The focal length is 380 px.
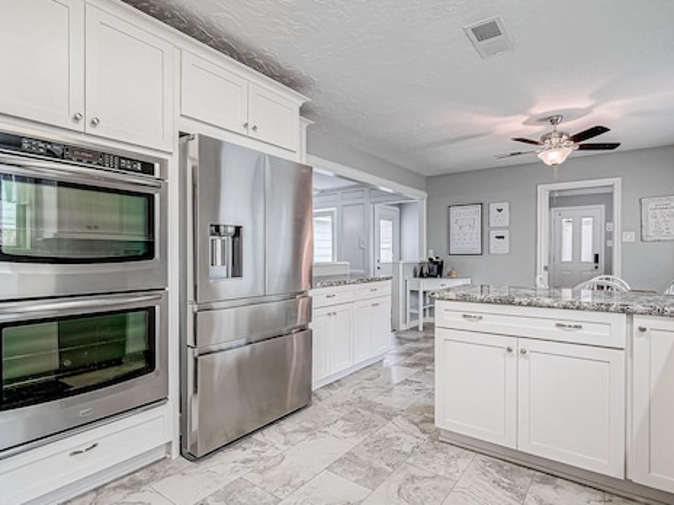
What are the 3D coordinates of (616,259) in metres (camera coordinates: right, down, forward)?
(3.64, 0.09, 4.73)

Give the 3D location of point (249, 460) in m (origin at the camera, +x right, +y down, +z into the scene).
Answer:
(-0.48, 1.17, 2.14)

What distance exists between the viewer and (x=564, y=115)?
134 inches

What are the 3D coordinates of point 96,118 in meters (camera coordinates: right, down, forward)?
(-1.12, -0.63, 1.83)

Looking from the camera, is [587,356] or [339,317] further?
[339,317]

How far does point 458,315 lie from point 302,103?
2049 millimetres

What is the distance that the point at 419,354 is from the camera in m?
4.42

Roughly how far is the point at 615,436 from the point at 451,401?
0.80 metres

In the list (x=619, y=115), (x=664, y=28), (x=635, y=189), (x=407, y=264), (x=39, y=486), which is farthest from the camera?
(x=407, y=264)

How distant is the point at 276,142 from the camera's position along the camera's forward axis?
106 inches

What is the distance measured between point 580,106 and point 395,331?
148 inches

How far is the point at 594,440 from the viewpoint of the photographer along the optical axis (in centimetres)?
178

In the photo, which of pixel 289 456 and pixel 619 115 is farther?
pixel 619 115

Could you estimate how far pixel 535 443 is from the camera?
1.93m

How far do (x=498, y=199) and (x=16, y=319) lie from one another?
552 centimetres

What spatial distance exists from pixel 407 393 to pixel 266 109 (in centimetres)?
248

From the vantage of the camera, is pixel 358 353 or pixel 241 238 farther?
pixel 358 353

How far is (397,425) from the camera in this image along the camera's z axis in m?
2.55

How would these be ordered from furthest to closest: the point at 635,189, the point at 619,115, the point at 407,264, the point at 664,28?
the point at 407,264, the point at 635,189, the point at 619,115, the point at 664,28

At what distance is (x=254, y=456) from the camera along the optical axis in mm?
2183

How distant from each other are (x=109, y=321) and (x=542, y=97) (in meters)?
3.40

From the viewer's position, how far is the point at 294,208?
8.81 feet

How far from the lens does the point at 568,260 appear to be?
20.1 ft
